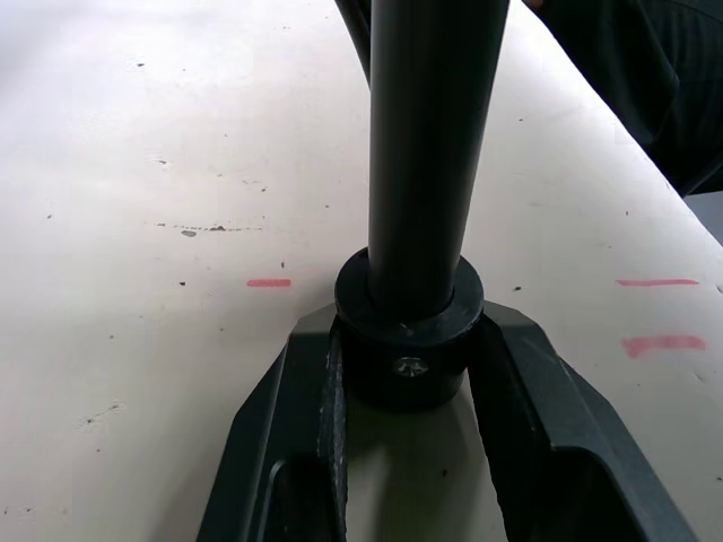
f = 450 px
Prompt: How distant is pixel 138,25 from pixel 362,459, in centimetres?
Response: Somewhere around 25.3 centimetres.

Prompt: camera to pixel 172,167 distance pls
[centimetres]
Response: It's about 15.1 centimetres away.

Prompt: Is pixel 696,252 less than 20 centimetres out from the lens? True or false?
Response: True

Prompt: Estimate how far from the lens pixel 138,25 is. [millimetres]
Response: Approximately 233 millimetres.

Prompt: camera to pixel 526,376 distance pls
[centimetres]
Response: Somewhere near 6.5 centimetres.

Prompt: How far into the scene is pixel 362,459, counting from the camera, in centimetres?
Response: It's 8.7 centimetres away.

